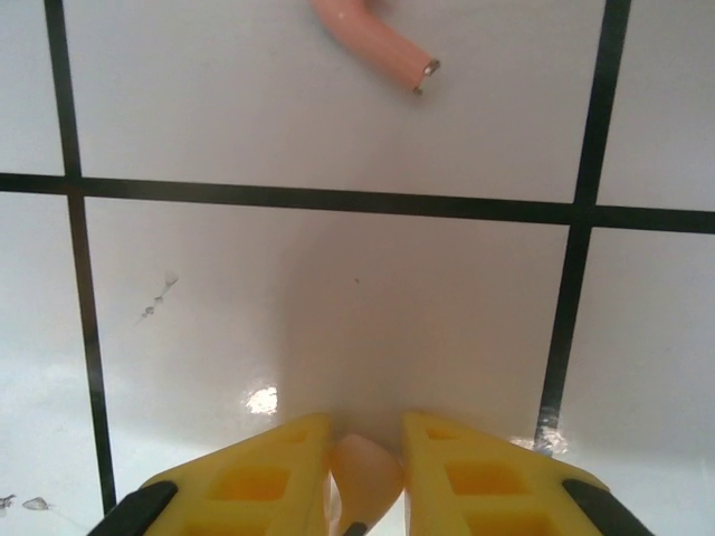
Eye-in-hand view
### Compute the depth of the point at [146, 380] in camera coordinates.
3.9 in

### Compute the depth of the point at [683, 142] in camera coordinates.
2.9 in

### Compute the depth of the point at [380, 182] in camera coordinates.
3.2 in

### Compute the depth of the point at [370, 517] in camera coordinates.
3.5 in

